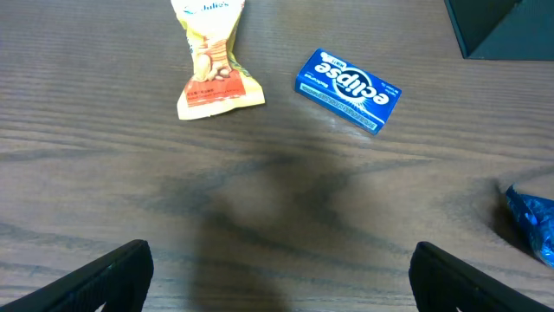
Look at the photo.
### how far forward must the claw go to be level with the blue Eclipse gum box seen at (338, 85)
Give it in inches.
6 in.

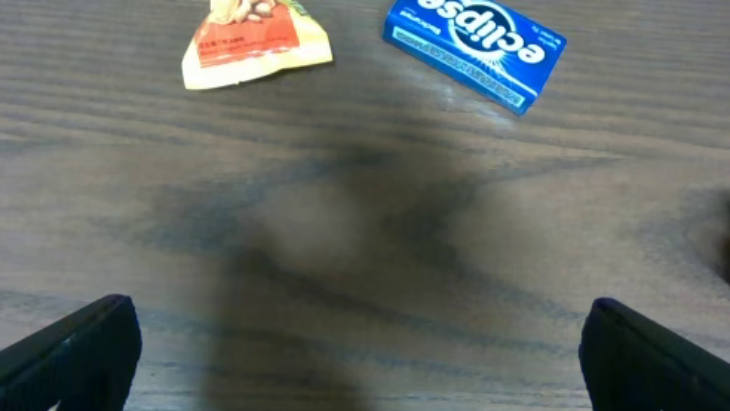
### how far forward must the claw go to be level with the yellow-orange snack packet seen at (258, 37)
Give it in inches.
6 in.

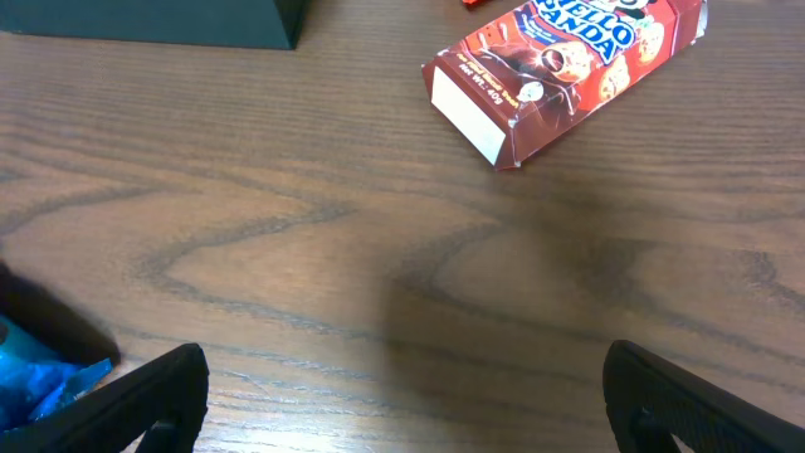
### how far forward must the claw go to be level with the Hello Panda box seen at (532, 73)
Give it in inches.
6 in.

